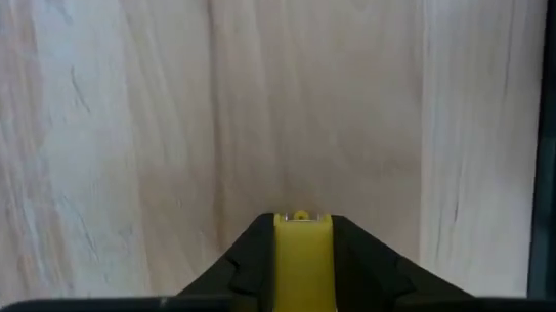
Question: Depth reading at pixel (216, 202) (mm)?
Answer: roughly 99 mm

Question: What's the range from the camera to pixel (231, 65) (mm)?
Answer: roughly 95 mm

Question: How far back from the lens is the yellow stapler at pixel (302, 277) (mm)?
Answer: roughly 88 mm

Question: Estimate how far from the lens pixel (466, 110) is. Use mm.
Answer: roughly 104 mm

